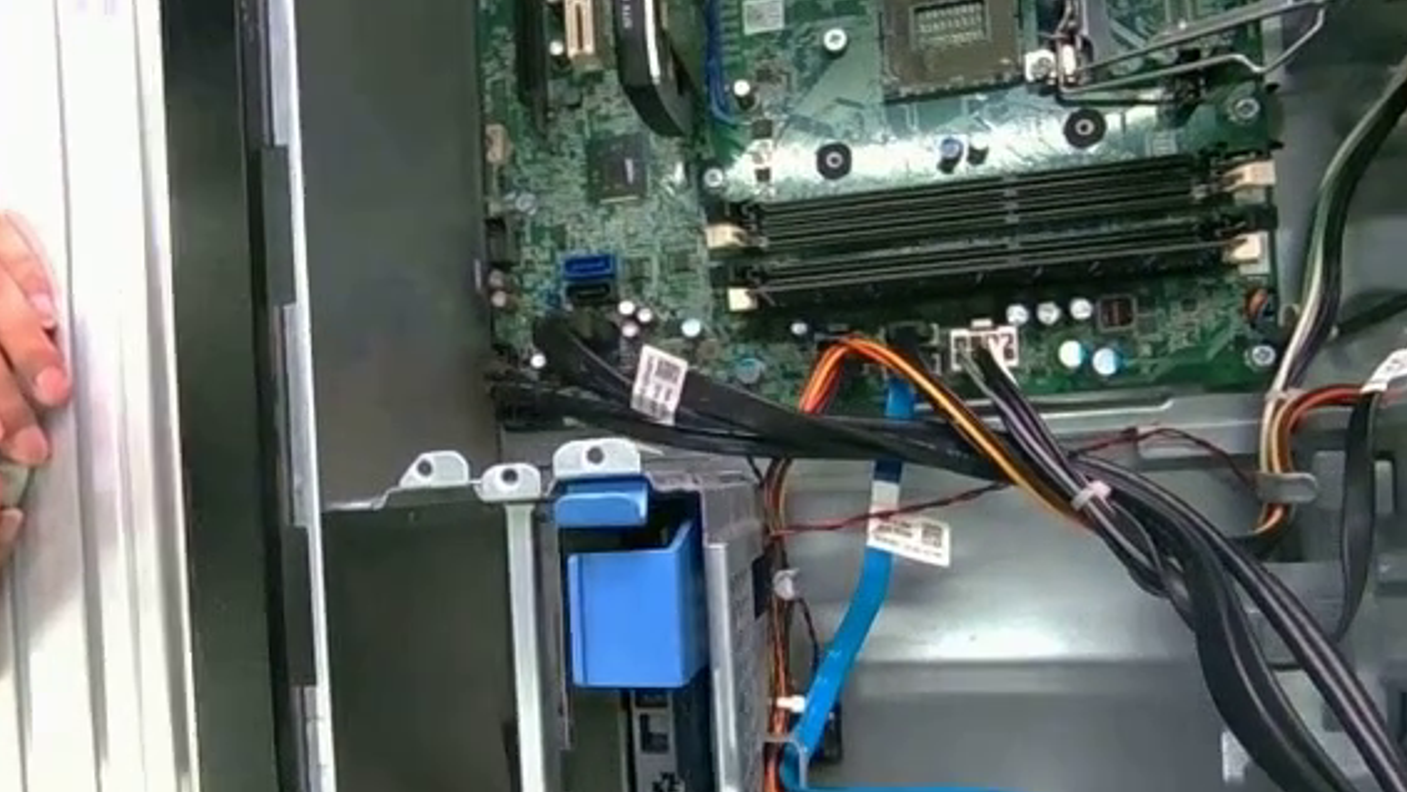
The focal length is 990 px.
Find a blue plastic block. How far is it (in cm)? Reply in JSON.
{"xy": [638, 616], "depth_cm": 19.0}
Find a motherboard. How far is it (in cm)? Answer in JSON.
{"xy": [925, 103], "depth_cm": 31.3}
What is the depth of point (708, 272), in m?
0.33
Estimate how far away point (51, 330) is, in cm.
41.8
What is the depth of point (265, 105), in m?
0.20
